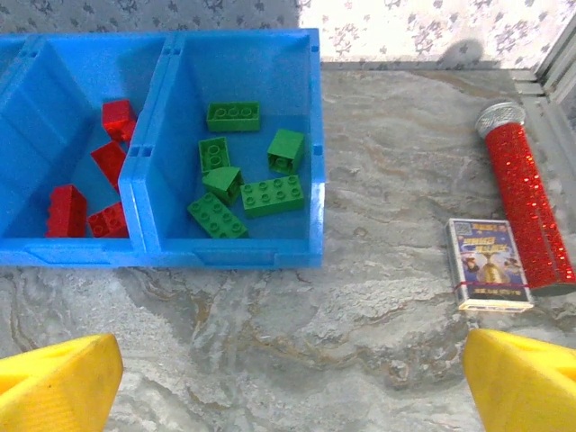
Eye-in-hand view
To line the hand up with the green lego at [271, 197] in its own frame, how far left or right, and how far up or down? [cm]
1.9cm left and 6.8cm down
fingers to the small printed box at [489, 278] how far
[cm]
29.4cm
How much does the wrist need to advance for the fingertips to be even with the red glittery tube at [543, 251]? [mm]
201mm
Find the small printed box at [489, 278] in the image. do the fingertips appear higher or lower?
Lower
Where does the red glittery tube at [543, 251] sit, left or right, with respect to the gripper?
Right
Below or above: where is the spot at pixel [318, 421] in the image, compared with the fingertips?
Below
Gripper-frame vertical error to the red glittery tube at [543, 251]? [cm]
9.1cm down
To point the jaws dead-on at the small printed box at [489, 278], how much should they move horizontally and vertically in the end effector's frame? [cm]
18.4cm right and 11.7cm down
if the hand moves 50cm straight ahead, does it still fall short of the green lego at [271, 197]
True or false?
False
